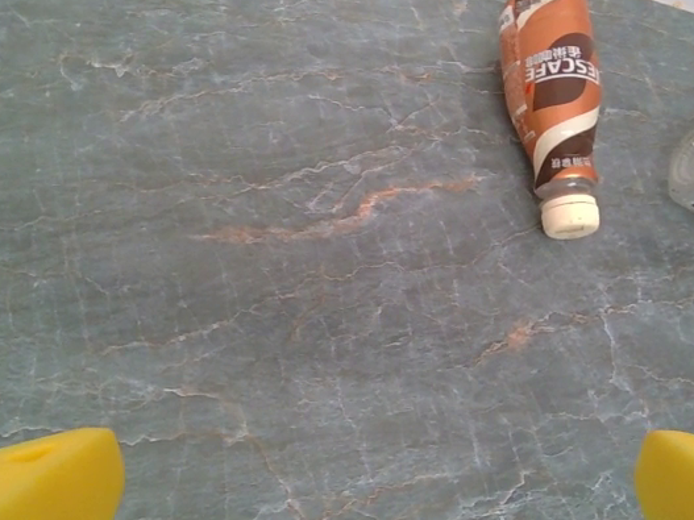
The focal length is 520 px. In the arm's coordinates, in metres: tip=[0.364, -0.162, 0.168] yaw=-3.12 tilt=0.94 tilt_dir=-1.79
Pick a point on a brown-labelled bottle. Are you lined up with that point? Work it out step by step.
Brown-labelled bottle: pixel (552, 77)
Spot straight below the gripper: (278, 488)
Gap right in the image ~ 0.143 m
Gap up in the image ~ 0.228 m
Image right, in the arm's axes = (cos(yaw), sin(yaw)) = (cos(-3.12), sin(-3.12)) = (-1.000, -0.022)
Image up, in the arm's axes = (-sin(yaw), cos(yaw)) = (0.022, -1.000)
Move = gap right * image right + gap up * image up = 0.143 * (-1.000, -0.022) + 0.228 * (0.022, -1.000) = (-0.138, -0.231) m
New position = tip + move = (0.364, -0.162) + (-0.138, -0.231) = (0.226, -0.393) m
Length of the move = sqrt((-0.138)**2 + (-0.231)**2) = 0.269 m
Lined up (within 0.02 m)? 0.269 >= 0.02, so no
